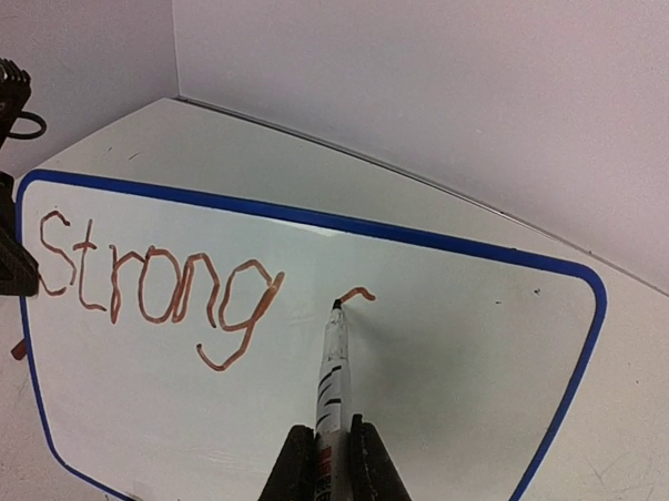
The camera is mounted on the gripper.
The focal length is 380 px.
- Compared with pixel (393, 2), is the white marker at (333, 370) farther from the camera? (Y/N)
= N
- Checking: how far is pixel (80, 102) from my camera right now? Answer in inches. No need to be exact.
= 22
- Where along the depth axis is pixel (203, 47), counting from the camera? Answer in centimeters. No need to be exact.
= 64
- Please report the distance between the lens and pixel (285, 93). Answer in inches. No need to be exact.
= 24
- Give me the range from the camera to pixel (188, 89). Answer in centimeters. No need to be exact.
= 73
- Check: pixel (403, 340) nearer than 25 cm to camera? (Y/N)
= Y
